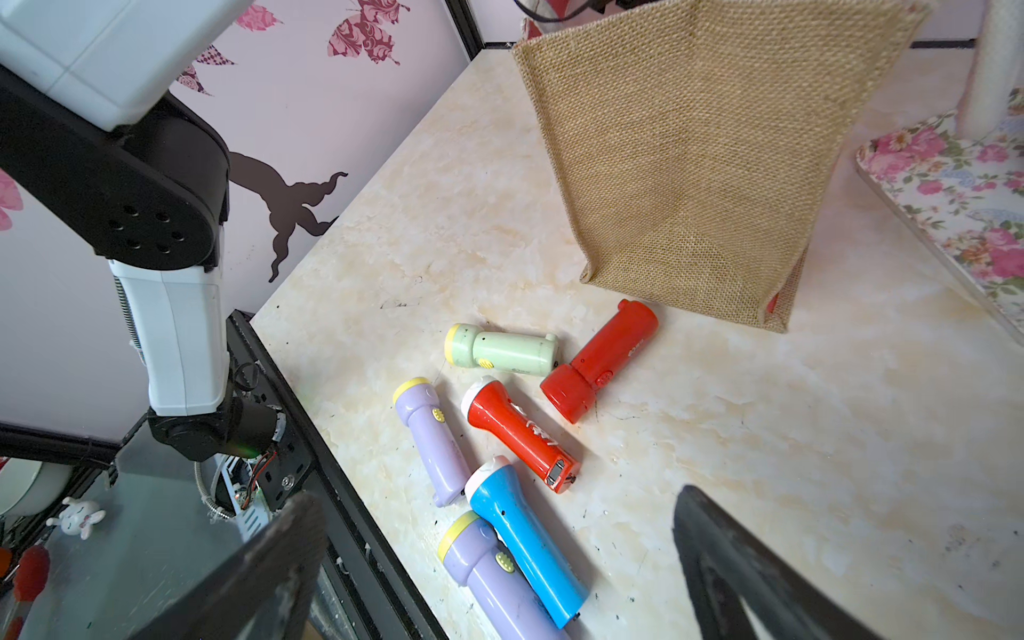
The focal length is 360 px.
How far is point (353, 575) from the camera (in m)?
0.358
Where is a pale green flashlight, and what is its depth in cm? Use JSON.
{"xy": [474, 348], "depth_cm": 38.0}
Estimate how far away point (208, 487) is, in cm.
49.6
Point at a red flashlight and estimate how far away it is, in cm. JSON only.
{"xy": [570, 385], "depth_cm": 31.8}
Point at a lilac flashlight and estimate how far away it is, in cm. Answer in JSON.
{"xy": [417, 405], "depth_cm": 37.4}
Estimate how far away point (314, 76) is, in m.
0.636
